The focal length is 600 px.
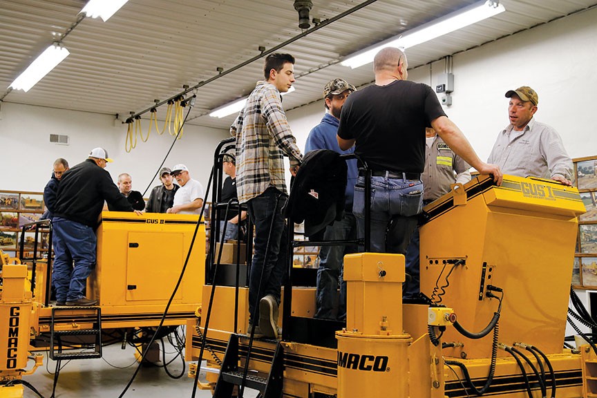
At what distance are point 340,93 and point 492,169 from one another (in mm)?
1530

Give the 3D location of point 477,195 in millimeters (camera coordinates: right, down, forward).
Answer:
(1109, -19, 3723)

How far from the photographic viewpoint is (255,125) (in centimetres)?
441

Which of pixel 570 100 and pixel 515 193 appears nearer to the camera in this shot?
pixel 515 193

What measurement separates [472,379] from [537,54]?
8.44 meters

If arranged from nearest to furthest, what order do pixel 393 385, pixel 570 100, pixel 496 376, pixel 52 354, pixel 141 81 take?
1. pixel 393 385
2. pixel 496 376
3. pixel 52 354
4. pixel 570 100
5. pixel 141 81

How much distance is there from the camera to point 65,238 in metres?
7.24

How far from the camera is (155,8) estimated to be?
10328 mm

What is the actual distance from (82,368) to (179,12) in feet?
19.9

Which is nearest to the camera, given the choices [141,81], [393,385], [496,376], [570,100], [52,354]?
[393,385]

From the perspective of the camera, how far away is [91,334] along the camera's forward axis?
6.94 meters

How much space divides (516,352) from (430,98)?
168cm

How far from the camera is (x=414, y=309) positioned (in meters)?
3.47

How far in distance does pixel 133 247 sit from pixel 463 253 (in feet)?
15.9

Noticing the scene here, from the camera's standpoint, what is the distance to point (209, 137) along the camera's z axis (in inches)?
749

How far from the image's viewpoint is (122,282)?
7398 millimetres

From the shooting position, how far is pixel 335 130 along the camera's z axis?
4.71 metres

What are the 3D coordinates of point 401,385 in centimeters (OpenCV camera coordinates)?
(52, 94, 302)

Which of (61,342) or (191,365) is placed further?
(61,342)

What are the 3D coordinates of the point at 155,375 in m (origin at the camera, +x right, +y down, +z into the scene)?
(-1.95, 2.41, 8.20)

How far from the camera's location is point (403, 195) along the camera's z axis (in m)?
3.68

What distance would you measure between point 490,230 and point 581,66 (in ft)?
23.8

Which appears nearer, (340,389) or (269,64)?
(340,389)
